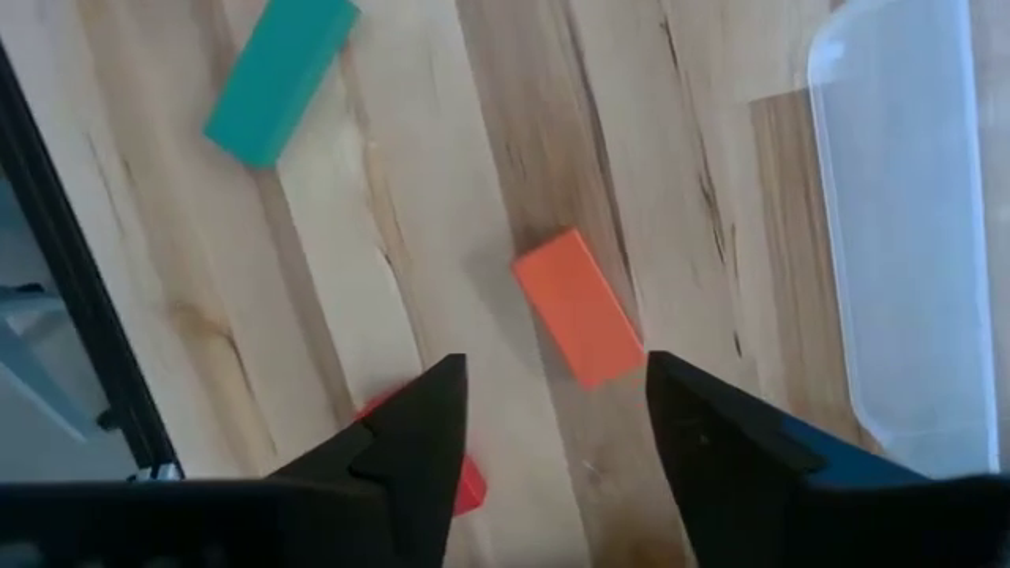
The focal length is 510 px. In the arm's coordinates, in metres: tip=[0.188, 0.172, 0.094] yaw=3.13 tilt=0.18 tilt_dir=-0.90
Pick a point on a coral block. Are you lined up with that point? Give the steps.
Coral block: pixel (579, 305)
Spot straight below the gripper: (570, 280)
Offset right in the picture ≈ 0.003 m
Offset up in the picture ≈ -0.010 m
Picture right, in the arm's axes = (cos(yaw), sin(yaw)) = (cos(3.13), sin(3.13)) = (-1.000, 0.012)
Picture up, in the arm's axes = (-sin(yaw), cos(yaw)) = (-0.012, -1.000)
Move = offset right * picture right + offset up * picture up = 0.003 * (-1.000, 0.012) + (-0.010) * (-0.012, -1.000) = (-0.003, 0.010) m
New position = tip + move = (0.188, 0.172) + (-0.003, 0.010) = (0.185, 0.182) m
Distance to move = sqrt((-0.003)^2 + 0.010^2) = 0.010 m
Lined up (within 0.02 m)? 0.010 < 0.02, so yes
